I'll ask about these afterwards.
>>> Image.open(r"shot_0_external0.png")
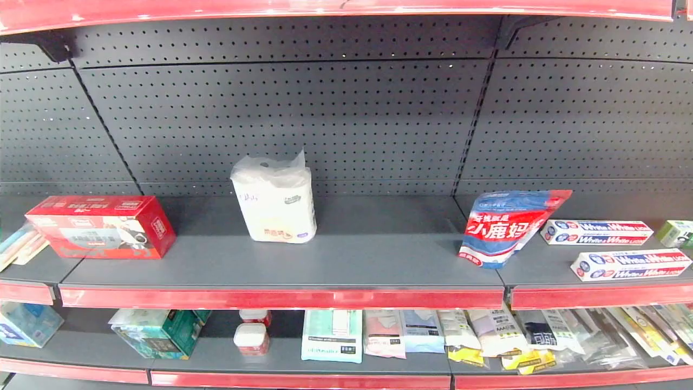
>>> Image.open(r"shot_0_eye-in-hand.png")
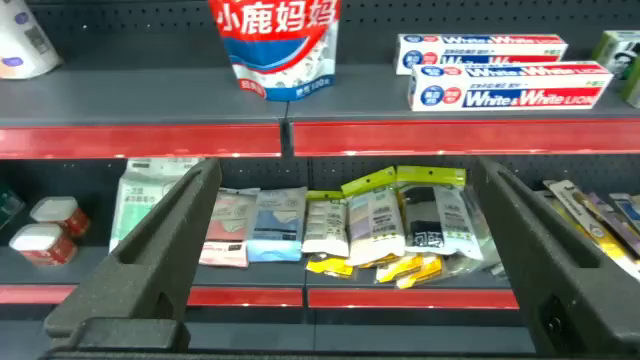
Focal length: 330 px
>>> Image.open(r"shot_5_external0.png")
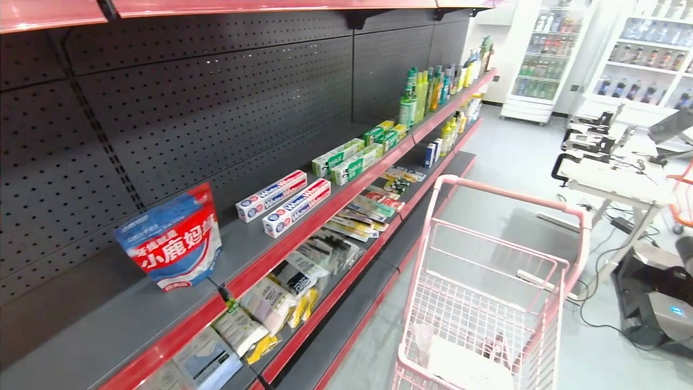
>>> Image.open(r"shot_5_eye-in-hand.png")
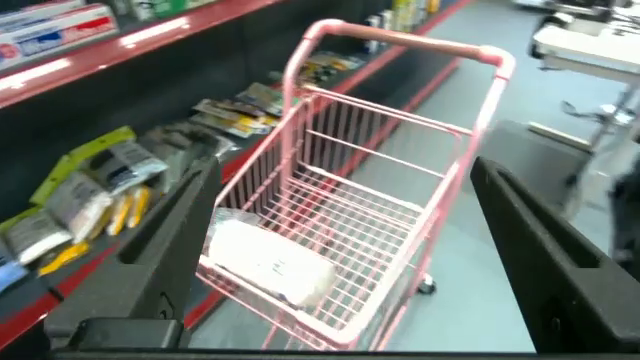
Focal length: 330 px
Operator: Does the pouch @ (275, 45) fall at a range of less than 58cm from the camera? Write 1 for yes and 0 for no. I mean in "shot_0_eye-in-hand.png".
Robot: 1
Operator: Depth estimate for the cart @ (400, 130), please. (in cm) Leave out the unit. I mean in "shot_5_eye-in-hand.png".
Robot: 189.4
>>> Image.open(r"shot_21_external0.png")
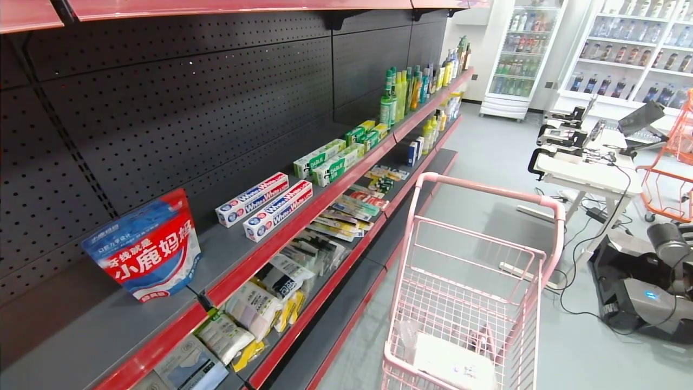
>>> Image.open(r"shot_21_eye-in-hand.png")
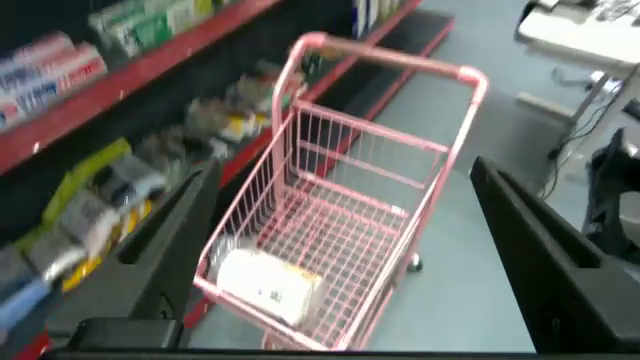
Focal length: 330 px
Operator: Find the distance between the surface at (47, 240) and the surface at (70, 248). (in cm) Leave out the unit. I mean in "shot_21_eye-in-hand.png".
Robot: 8.1
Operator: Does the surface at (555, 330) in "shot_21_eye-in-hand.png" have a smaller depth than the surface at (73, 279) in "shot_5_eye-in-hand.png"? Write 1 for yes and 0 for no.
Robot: 1
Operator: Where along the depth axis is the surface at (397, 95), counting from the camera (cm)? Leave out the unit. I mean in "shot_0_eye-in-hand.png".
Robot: 42.5
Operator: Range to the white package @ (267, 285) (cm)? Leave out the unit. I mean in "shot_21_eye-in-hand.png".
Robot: 54.4
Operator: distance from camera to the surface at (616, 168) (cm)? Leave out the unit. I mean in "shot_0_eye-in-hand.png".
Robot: 79.5
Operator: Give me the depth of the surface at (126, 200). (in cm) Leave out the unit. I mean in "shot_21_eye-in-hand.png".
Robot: 87.1
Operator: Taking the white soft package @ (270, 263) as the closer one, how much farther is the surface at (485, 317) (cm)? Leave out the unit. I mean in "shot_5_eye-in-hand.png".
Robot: 73.8
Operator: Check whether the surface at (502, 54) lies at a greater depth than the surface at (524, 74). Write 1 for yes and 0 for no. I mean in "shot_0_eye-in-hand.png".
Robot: 1
